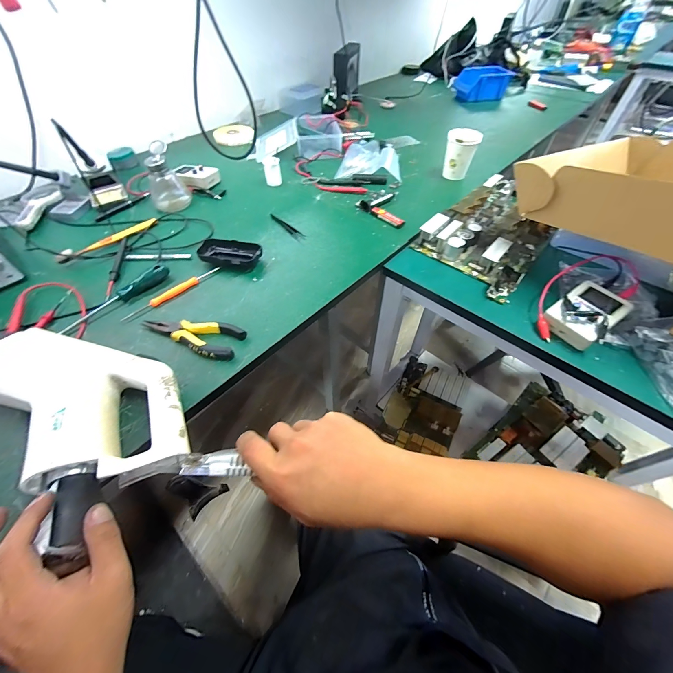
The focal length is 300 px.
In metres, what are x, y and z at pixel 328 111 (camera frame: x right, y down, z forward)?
(-0.024, -0.720, 0.953)

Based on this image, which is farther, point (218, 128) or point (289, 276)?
point (218, 128)

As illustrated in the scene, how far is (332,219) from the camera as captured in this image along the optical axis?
0.63 m

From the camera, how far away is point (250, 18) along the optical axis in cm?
83.0

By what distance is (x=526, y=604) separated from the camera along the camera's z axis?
19.72 inches

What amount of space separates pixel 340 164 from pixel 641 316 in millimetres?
704

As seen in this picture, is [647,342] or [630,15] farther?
[630,15]

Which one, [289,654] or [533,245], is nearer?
[289,654]

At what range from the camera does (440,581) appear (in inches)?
18.78

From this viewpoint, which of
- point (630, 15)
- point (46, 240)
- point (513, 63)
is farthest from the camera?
point (630, 15)

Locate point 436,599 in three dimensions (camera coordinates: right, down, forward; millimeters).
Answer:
(147, 390, 442)

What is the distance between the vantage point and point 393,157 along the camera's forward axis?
0.78m

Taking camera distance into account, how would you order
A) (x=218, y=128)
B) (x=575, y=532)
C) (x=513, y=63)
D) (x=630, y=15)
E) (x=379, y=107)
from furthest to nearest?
(x=630, y=15)
(x=513, y=63)
(x=379, y=107)
(x=218, y=128)
(x=575, y=532)

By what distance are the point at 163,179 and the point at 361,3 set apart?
1.19 meters

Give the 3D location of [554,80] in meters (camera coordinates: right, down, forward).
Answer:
(0.992, -1.166, 1.358)

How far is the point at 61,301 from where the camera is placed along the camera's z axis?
484 millimetres

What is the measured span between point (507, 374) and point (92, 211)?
4.960ft

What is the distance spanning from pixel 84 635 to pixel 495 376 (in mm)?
1410

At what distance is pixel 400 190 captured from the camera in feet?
2.33

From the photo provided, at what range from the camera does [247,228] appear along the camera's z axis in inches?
23.91

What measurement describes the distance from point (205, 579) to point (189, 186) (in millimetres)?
1078

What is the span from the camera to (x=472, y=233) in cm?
53.9

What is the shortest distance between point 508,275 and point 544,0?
6.218 ft
